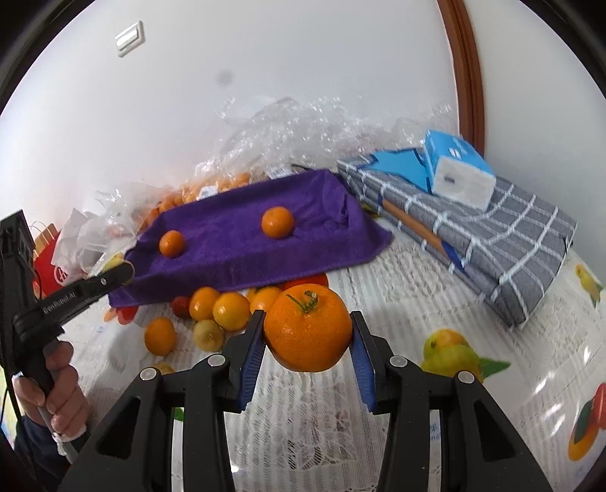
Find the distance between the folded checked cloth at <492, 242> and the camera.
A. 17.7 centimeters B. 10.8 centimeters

A

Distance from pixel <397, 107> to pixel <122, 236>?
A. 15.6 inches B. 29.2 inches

B

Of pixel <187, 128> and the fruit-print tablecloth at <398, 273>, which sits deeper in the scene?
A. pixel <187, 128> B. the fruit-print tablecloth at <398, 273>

A

